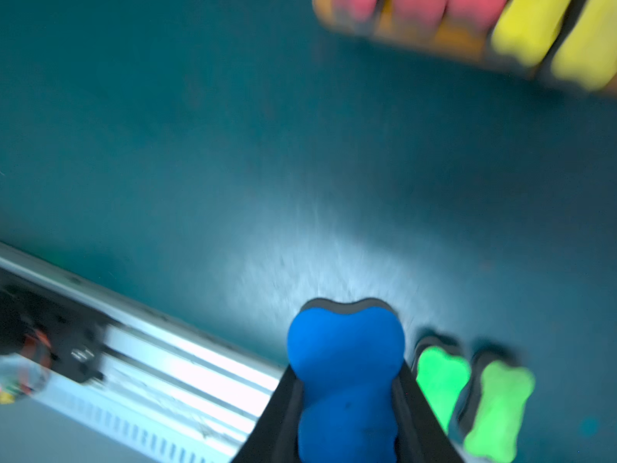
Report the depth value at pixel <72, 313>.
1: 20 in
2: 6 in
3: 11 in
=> 3
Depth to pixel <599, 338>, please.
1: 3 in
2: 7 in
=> 2
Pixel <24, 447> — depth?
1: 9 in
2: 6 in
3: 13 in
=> 3
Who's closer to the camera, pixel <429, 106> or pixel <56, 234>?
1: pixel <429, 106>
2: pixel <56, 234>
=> 1
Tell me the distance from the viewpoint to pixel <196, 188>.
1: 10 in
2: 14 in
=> 1
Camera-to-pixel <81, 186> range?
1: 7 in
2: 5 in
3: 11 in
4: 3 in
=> 3
